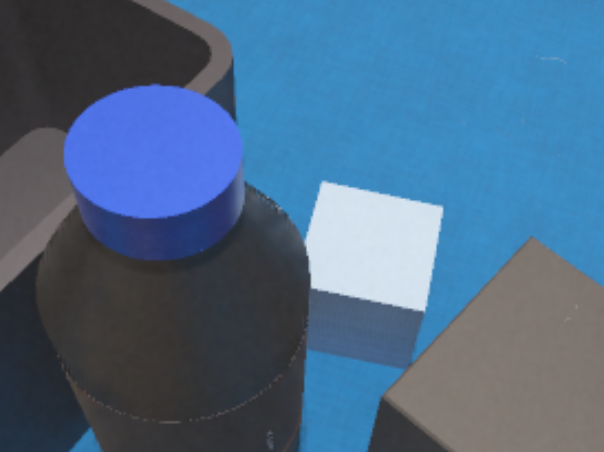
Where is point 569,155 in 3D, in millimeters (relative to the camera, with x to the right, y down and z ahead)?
(108, -29, 336)

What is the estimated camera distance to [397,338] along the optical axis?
0.866 feet

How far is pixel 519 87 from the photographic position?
357 millimetres

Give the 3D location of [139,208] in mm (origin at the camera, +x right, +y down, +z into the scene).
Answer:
(-26, -3, 148)

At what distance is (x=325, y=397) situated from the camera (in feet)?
0.898

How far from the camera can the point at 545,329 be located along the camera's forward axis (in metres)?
0.227

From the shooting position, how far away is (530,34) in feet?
1.233

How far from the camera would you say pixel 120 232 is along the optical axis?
0.499 feet

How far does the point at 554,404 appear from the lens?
214mm

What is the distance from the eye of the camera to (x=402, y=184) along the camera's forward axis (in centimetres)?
32.5

